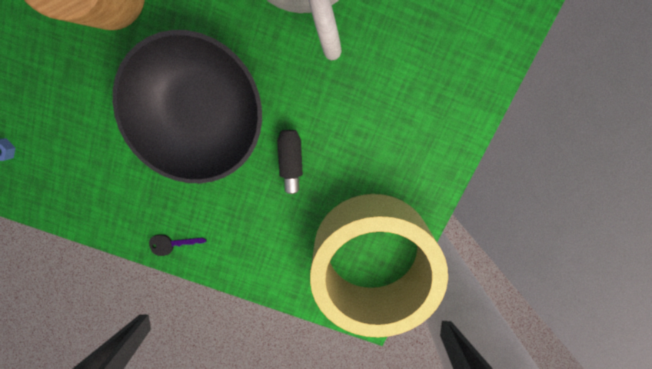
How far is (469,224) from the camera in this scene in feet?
2.77

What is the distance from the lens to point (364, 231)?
0.775 ft

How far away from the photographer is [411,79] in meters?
0.25

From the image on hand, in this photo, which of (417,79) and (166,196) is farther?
(166,196)

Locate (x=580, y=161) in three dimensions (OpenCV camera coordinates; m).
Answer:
(0.421, -0.039, 0.575)

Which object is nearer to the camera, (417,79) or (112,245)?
(417,79)

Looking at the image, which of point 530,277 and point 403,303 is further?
point 530,277

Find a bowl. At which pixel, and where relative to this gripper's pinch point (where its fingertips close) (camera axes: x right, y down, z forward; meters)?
(187,106), offset (-0.094, -0.101, 0.154)

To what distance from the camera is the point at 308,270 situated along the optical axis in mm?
301

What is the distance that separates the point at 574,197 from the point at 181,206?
0.59 m

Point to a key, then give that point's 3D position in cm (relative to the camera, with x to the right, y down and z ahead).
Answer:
(169, 244), at (-13.3, 5.0, 29.4)

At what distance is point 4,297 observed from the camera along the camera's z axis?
3.942 feet

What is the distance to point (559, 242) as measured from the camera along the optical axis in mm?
556

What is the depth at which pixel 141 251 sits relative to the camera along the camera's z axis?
0.30 metres

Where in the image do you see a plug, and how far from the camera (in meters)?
(290, 159), 0.254 meters

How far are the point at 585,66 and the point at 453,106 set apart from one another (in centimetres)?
57.3

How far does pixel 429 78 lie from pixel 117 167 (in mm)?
252

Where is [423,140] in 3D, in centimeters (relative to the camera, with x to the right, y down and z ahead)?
(7.4, -3.4, 26.5)

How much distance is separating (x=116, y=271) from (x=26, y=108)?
106.5cm

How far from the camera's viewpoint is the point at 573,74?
0.67 metres
